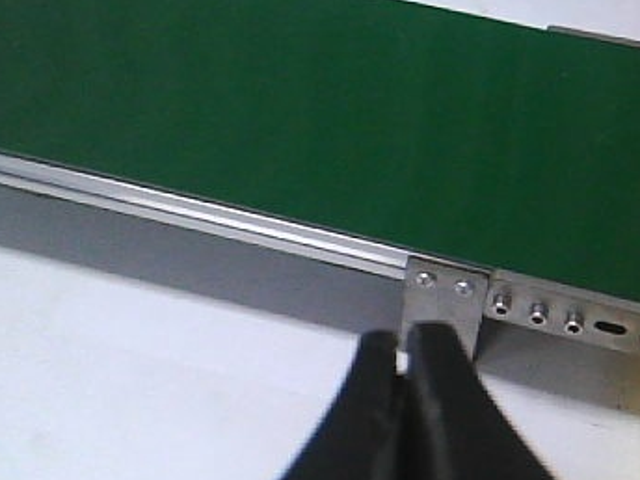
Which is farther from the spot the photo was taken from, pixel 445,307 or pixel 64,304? pixel 64,304
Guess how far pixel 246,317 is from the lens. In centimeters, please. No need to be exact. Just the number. 42
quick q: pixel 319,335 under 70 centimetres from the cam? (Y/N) Y
